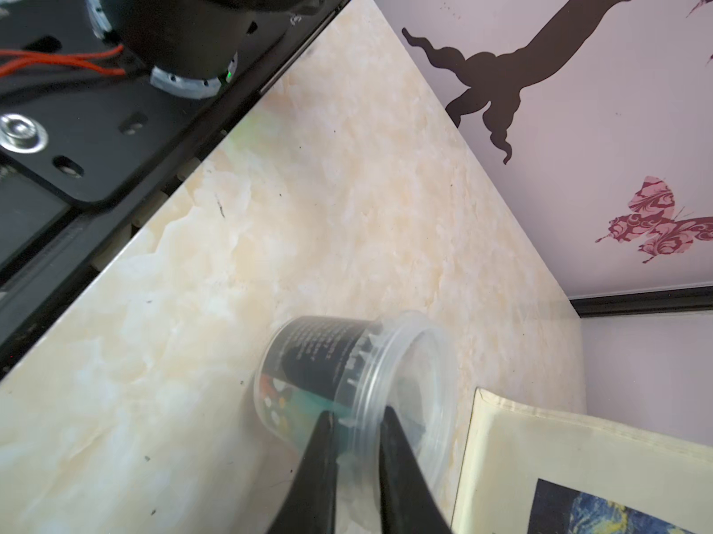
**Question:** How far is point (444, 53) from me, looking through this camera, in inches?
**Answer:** 16.2 inches

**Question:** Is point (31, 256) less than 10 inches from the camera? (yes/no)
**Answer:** yes

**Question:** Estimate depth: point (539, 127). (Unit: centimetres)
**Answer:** 44.0 centimetres

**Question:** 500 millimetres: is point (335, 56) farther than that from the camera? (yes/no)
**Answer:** no

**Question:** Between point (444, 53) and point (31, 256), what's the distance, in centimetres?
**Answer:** 47.6 centimetres

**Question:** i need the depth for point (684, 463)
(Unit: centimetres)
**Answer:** 19.5 centimetres

